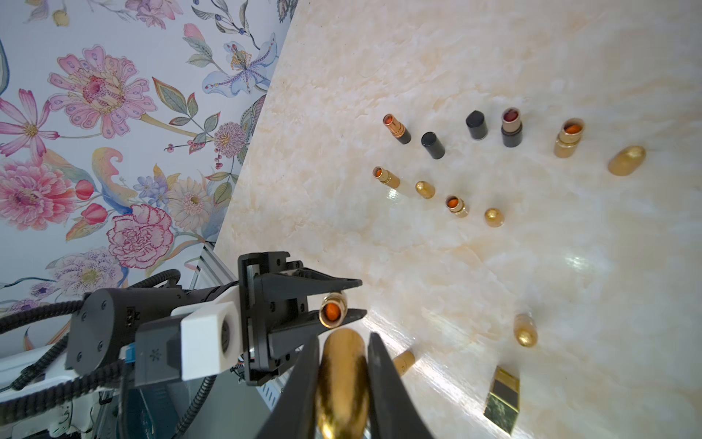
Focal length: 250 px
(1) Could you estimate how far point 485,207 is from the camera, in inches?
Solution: ~12.3 inches
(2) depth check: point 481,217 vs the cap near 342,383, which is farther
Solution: Point 481,217
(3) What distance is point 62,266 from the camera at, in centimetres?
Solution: ~50.7 centimetres
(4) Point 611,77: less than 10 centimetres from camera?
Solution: No
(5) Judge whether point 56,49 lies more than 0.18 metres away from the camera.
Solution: Yes
